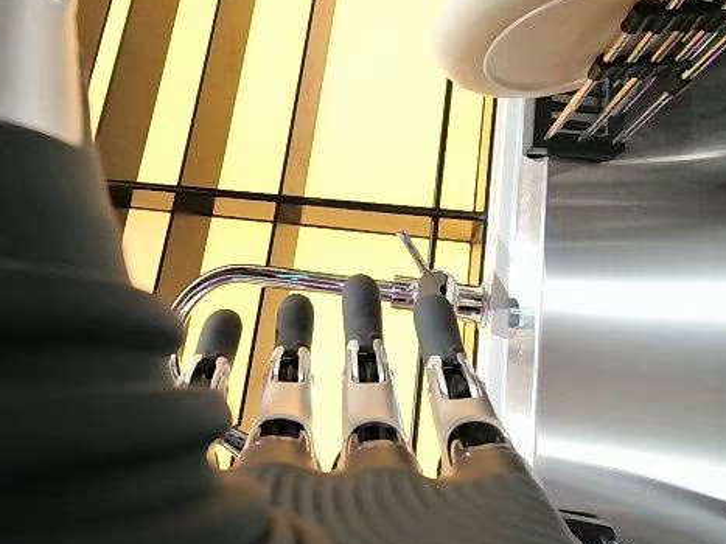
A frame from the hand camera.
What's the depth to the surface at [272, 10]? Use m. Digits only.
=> 0.765
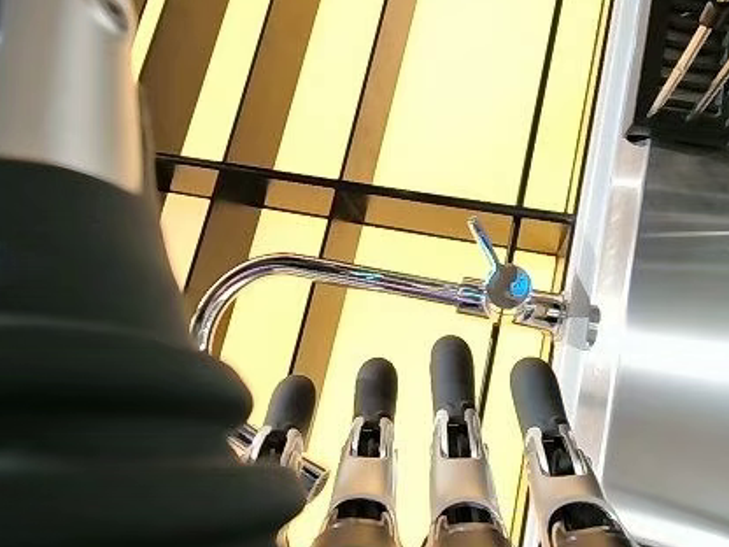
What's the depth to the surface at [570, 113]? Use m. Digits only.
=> 0.660
